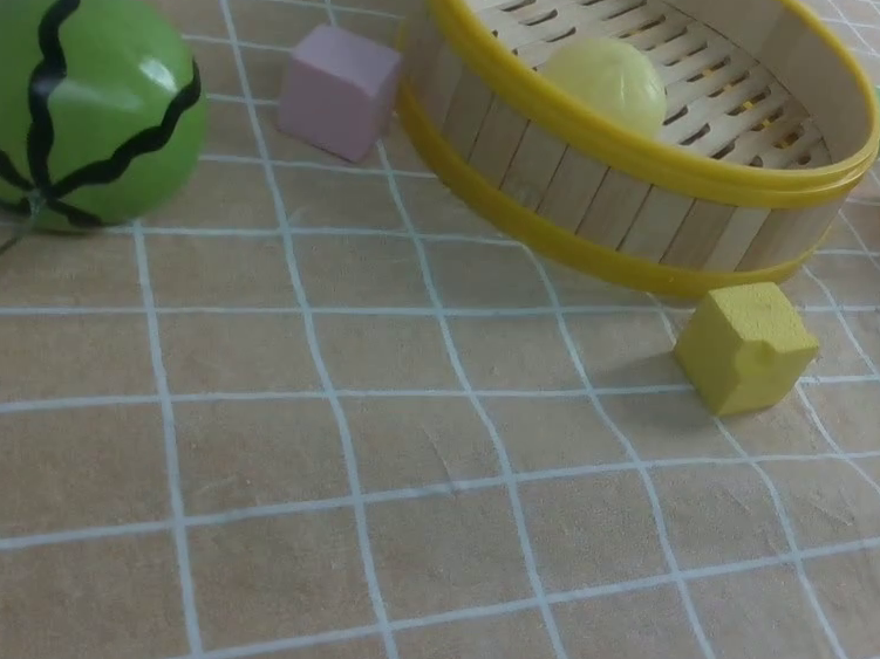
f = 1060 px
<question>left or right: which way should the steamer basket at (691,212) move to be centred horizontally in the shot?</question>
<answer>left</answer>
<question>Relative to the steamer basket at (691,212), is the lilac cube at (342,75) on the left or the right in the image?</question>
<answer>left</answer>
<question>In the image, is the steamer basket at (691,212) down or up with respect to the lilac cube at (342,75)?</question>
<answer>down</answer>
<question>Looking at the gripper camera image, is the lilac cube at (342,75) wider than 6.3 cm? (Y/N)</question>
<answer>N</answer>
